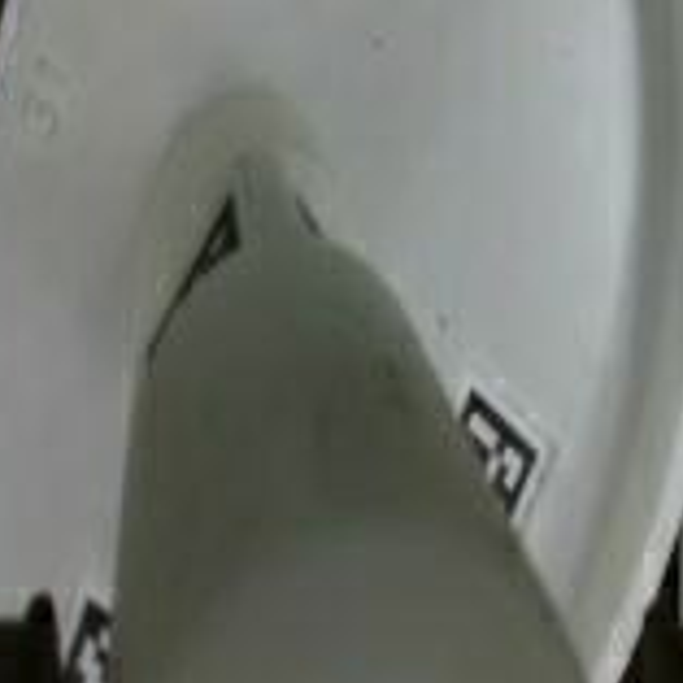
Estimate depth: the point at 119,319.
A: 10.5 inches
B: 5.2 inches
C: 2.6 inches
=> B
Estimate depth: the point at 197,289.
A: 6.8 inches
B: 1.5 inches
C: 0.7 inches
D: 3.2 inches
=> D
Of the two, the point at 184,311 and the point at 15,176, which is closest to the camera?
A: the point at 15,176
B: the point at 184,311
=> B
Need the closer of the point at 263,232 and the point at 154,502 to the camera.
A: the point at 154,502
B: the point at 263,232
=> A
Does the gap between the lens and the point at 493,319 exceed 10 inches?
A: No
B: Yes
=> A
